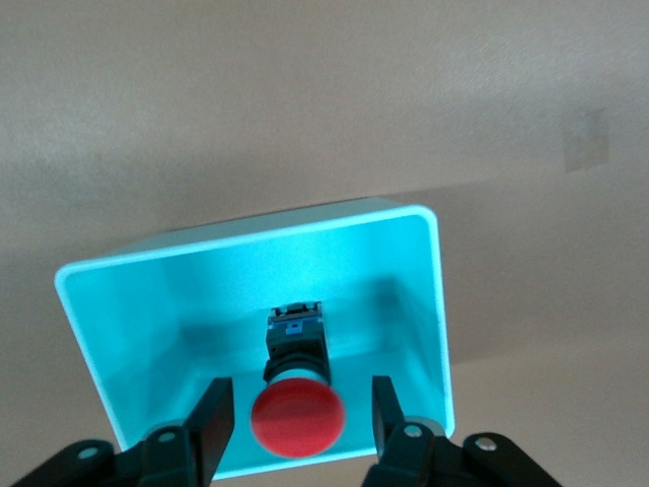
**Question:** Estimate the camera's range to the spot at <633, 108>. Answer in cm. Round it. Return JSON.
**Answer:** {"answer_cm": 20}

**Question:** Where along the depth axis is the spot at <186, 57>, counting from the camera in cm? Round it. Return JSON.
**Answer:** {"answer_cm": 18}

**Question:** Compute the norm of the vector from the spot at <307, 189> to the spot at <449, 29>. Answer in cm. Round it. Return JSON.
**Answer:** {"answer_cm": 10}

**Question:** How far away from the viewer does the spot at <218, 158> sit in cm? Round it. Return JSON.
**Answer:** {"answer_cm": 20}

